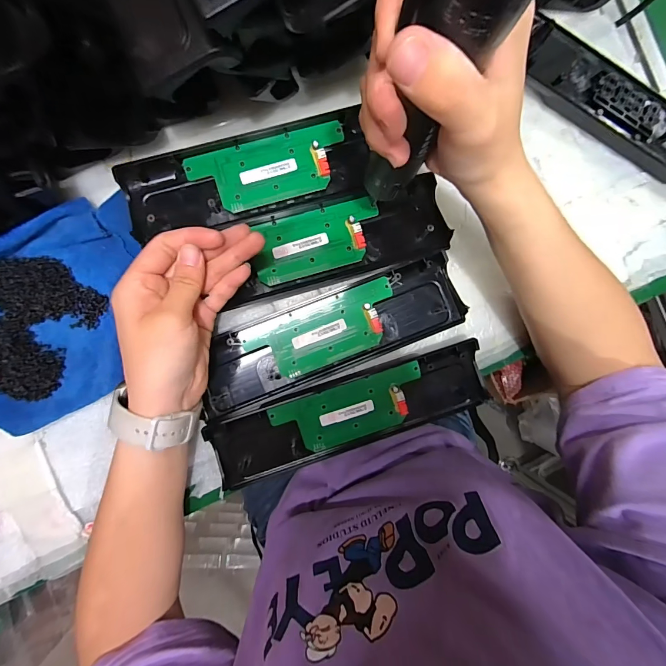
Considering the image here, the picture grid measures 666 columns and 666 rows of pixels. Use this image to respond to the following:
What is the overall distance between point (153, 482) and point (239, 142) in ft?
0.91

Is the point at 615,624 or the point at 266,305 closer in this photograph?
the point at 615,624

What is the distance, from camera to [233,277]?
26.3cm

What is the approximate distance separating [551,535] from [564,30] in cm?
42.7

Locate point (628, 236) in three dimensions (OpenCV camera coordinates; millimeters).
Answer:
(284, -93, 343)

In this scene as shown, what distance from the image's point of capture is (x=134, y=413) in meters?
0.23

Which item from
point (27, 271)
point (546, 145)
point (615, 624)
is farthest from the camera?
point (546, 145)

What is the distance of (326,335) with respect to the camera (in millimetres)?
310

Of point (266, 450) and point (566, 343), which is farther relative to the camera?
point (266, 450)

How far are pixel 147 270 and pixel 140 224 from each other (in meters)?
0.09

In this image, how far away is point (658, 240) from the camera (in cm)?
34.4

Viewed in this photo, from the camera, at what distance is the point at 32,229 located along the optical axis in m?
0.28

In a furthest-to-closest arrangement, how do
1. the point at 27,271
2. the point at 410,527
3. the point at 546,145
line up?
the point at 546,145 → the point at 27,271 → the point at 410,527

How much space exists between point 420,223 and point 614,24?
10.53 inches

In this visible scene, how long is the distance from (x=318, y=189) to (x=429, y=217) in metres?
0.10

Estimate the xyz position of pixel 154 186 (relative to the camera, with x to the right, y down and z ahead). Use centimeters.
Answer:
(-15.2, -12.5, 30.3)

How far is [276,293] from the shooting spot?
0.32 m

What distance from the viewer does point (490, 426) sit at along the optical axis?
1.19 meters

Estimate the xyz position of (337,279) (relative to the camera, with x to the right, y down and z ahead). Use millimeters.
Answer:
(4, -48, 320)

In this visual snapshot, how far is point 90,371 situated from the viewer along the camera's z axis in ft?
1.00

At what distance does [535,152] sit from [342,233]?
19.8 centimetres

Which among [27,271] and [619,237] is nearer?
[27,271]

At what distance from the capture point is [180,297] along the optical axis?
0.23 m
